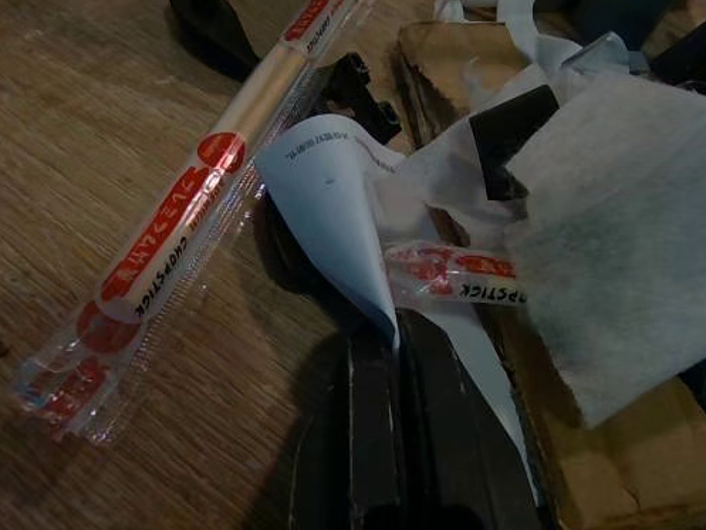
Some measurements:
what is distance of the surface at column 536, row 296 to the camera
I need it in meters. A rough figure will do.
0.11 m

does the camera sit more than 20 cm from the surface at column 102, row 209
No

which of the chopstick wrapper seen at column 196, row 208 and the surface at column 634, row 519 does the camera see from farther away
The chopstick wrapper seen at column 196, row 208

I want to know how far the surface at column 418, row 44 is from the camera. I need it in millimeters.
169 mm

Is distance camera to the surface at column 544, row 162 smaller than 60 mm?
No

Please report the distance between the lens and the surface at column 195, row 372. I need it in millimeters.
111 mm

